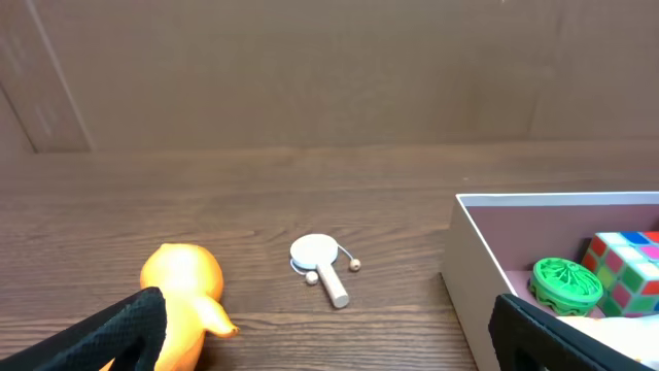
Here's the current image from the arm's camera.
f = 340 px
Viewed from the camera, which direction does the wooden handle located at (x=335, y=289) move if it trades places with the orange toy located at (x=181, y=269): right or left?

left

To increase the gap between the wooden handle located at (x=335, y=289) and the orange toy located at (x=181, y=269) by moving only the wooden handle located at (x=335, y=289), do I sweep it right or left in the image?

right

